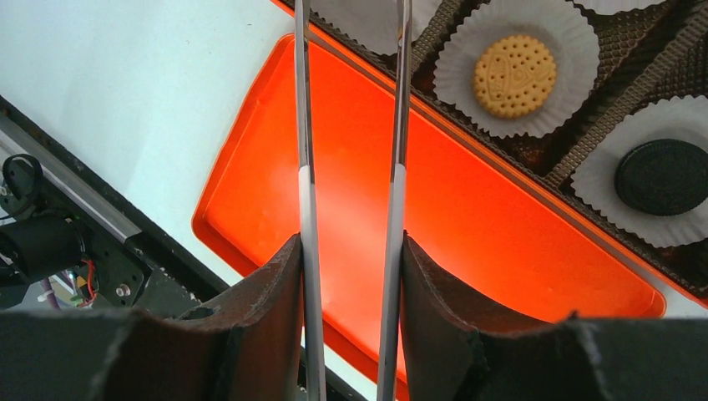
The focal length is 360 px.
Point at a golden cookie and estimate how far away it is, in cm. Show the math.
Location: (514, 75)
Edge pixels: (481, 54), (546, 98)
Span in pixels = √((546 − 481)² + (98 − 54)²) = 78 px
Physical span ≈ 4.8 cm
Depth = focal length × physical span ÷ span in pixels = 360 × 4.8 ÷ 78 = 22.2 cm
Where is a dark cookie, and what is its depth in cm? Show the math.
Location: (661, 175)
Edge pixels: (660, 139), (660, 215)
Span in pixels = 215 − 139 = 76 px
Physical span ≈ 4.6 cm
Depth = focal length × physical span ÷ span in pixels = 360 × 4.6 ÷ 76 = 21.8 cm
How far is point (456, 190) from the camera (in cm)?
26.1
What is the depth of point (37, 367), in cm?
3.1
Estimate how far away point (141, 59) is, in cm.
31.5
